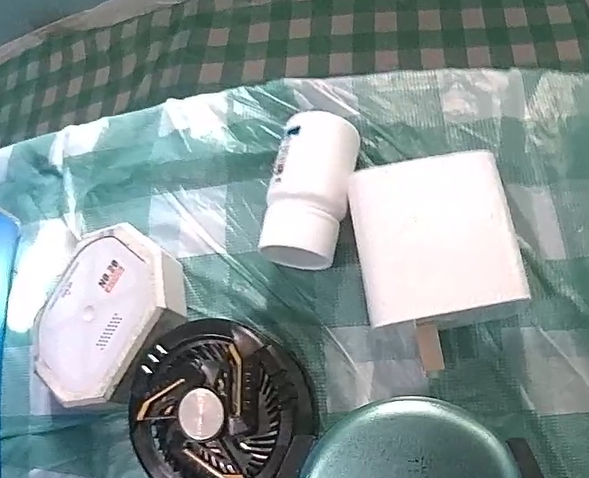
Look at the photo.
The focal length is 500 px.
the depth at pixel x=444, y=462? approximately 7.8 cm
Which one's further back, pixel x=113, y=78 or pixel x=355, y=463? pixel x=113, y=78
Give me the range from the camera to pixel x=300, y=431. approximately 13.8 cm
